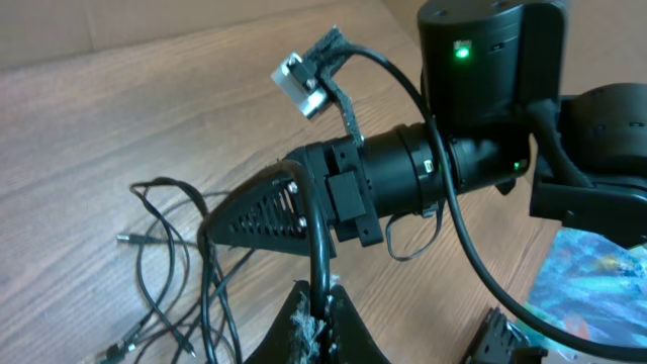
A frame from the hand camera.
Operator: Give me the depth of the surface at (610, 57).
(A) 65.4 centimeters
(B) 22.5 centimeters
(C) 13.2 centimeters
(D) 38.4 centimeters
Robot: (A)
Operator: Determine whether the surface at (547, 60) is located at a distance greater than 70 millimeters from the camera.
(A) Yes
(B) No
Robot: (A)
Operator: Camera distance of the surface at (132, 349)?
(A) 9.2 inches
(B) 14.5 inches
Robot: (B)
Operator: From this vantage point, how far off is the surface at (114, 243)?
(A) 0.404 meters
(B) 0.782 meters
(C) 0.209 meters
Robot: (A)
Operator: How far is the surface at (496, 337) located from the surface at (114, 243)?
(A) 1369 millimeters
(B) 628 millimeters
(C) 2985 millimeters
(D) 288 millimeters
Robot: (B)
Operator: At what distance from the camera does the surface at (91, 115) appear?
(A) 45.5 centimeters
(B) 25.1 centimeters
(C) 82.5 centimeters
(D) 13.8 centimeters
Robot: (A)
